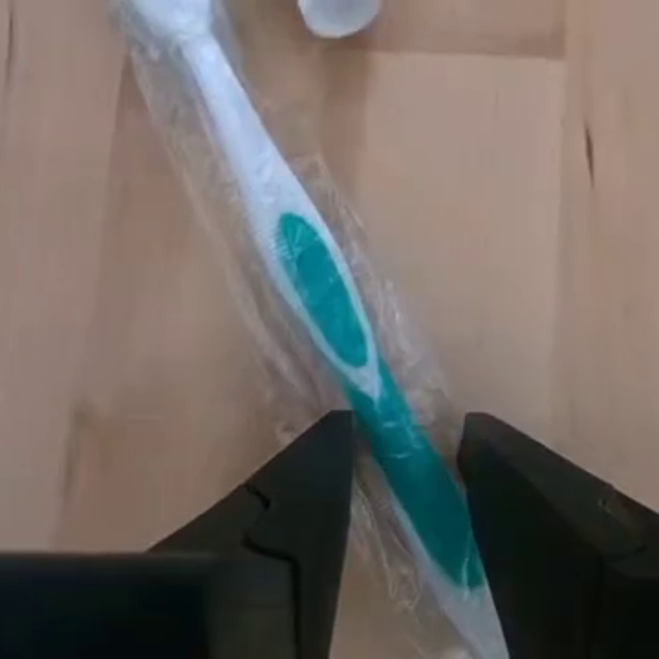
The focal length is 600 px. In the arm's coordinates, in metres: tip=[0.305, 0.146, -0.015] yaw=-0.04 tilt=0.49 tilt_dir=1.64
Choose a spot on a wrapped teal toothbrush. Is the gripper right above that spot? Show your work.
Wrapped teal toothbrush: at (335, 330)
Where the gripper would land: (424, 433)
Offset right in the picture ≈ -0.016 m
Offset up in the picture ≈ 0.017 m
Picture right, in the arm's axes = (cos(yaw), sin(yaw)) = (cos(-0.04), sin(-0.04)) = (0.999, -0.040)
Picture up, in the arm's axes = (-sin(yaw), cos(yaw)) = (0.040, 0.999)
Move = offset right × picture right + offset up × picture up = -0.016 × (0.999, -0.040) + 0.017 × (0.040, 0.999) = (-0.015, 0.018) m
New position = tip + move = (0.305, 0.146) + (-0.015, 0.018) = (0.290, 0.164) m
Distance to move = √((-0.015)² + 0.018²) = 0.023 m
Lined up (within 0.02 m)? 0.023 ≥ 0.02, so no
